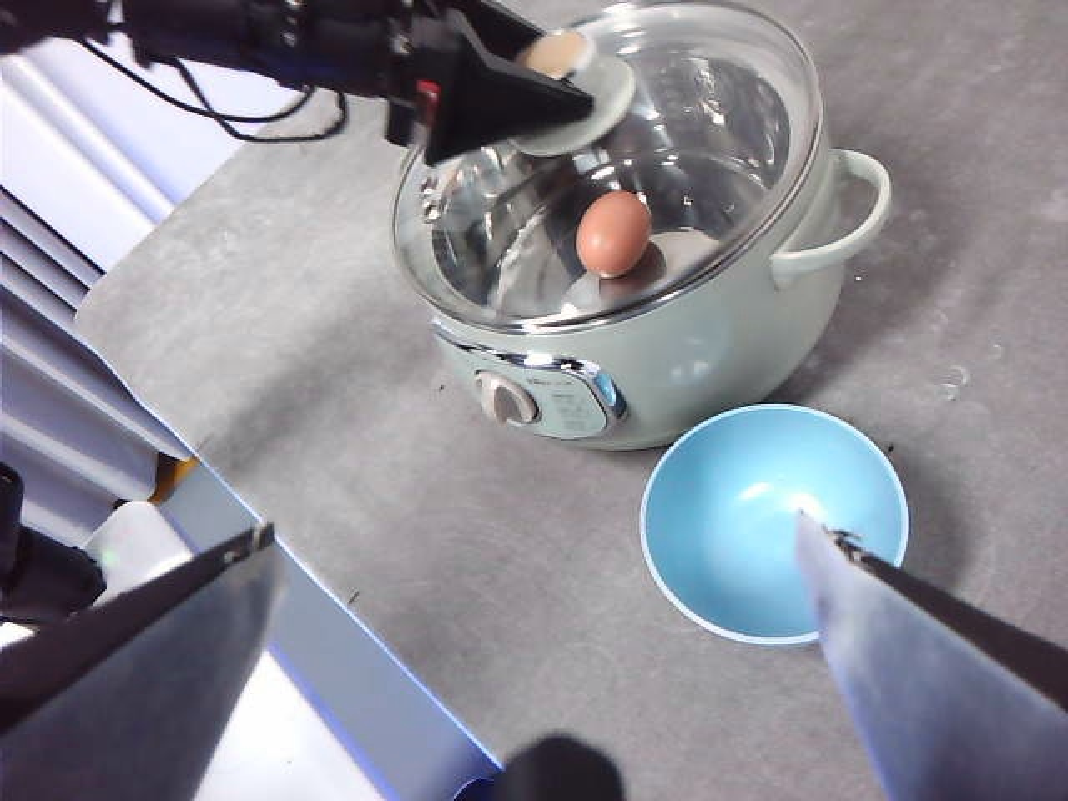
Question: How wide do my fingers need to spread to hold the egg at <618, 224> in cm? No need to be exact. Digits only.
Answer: 4

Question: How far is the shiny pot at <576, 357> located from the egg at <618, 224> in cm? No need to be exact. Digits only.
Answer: 12

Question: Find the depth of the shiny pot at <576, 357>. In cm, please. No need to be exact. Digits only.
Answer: 37

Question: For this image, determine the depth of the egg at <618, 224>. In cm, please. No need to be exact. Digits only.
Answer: 45

